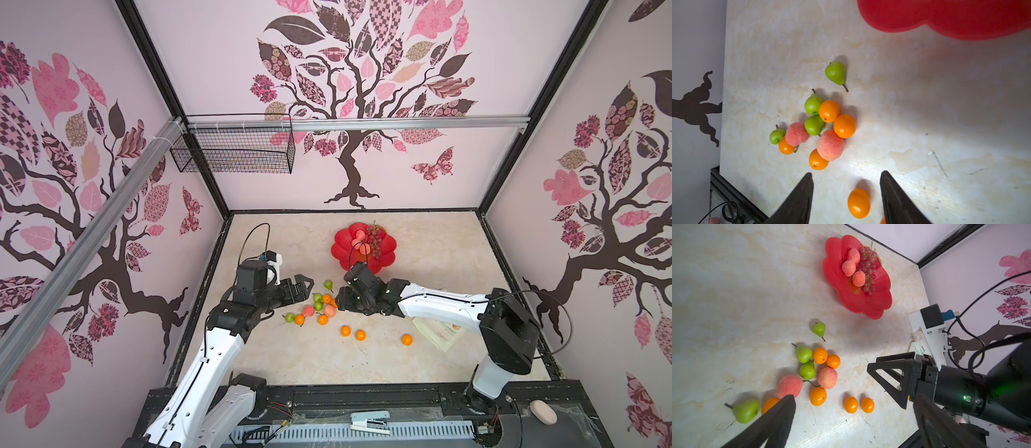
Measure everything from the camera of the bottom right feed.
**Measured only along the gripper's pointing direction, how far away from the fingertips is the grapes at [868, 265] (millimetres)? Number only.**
387

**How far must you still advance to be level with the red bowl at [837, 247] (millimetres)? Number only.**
358

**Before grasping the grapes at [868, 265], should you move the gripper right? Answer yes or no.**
yes

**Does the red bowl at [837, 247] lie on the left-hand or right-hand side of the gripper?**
left

